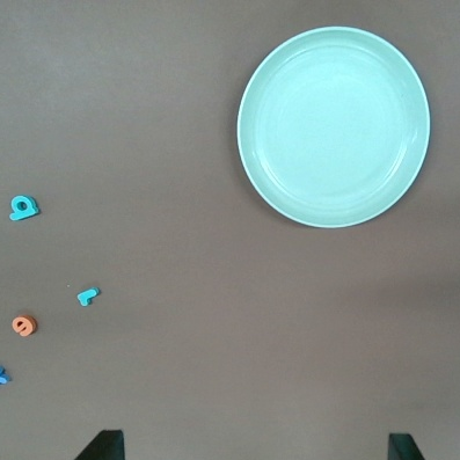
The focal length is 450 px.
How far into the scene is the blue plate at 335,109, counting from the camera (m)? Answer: 0.472 metres, roughly.
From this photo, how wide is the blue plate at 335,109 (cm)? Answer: It's about 19.7 centimetres across.
